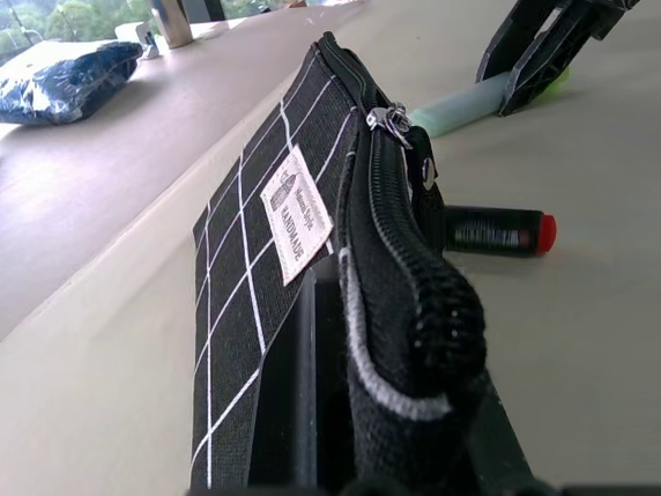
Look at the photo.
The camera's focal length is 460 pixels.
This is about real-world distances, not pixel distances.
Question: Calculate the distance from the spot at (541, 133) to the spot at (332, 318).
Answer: 0.221 metres

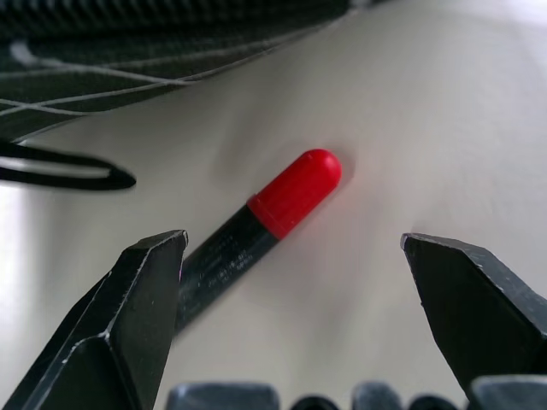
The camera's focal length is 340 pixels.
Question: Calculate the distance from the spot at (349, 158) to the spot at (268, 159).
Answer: 0.030 metres

